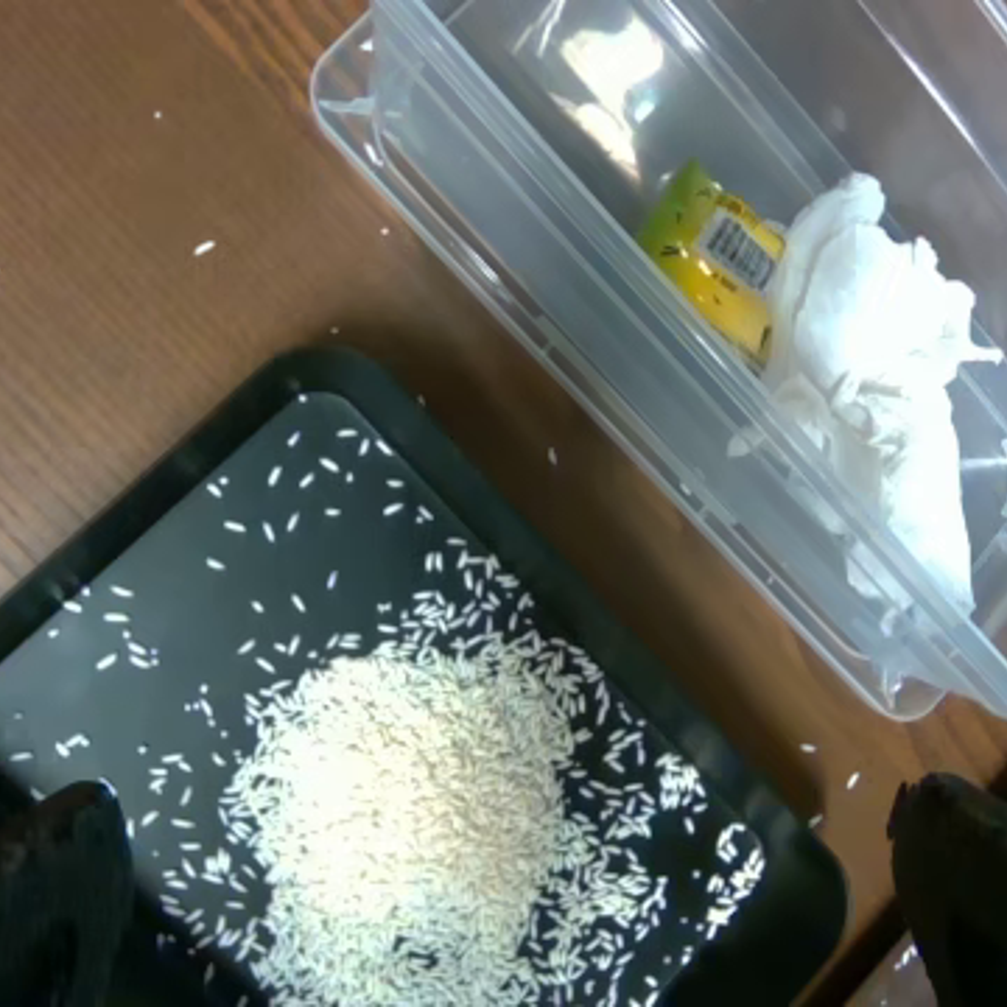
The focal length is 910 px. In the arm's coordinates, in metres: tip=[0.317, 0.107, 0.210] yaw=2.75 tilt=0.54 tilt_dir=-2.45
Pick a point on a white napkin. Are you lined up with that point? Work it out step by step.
White napkin: at (876, 353)
Where the gripper would land: (322, 614)
Error right in the picture ≈ 0.177 m
Error up in the picture ≈ 0.089 m
Picture right, in the arm's axes = (cos(yaw), sin(yaw)) = (cos(2.75), sin(2.75)) = (-0.924, 0.382)
Picture up, in the arm's axes = (-sin(yaw), cos(yaw)) = (-0.382, -0.924)
Move = error right · picture right + error up · picture up = 0.177 · (-0.924, 0.382) + 0.089 · (-0.382, -0.924) = (-0.198, -0.015) m
Goal = tip + move = (0.317, 0.107) + (-0.198, -0.015) = (0.119, 0.092) m
Distance to move = √((-0.198)² + (-0.015)²) = 0.199 m
Lined up (within 0.02 m)? 0.199 ≥ 0.02, so no
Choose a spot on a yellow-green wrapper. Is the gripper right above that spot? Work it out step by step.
Yellow-green wrapper: at (714, 250)
Where the gripper would land: (322, 614)
Error right in the picture ≈ 0.127 m
Error up in the picture ≈ 0.125 m
Picture right, in the arm's axes = (cos(yaw), sin(yaw)) = (cos(2.75), sin(2.75)) = (-0.924, 0.382)
Picture up, in the arm's axes = (-sin(yaw), cos(yaw)) = (-0.382, -0.924)
Move = error right · picture right + error up · picture up = 0.127 · (-0.924, 0.382) + 0.125 · (-0.382, -0.924) = (-0.165, -0.067) m
Goal = tip + move = (0.317, 0.107) + (-0.165, -0.067) = (0.152, 0.040) m
Distance to move = √((-0.165)² + (-0.067)²) = 0.178 m
Lined up (within 0.02 m)? 0.178 ≥ 0.02, so no
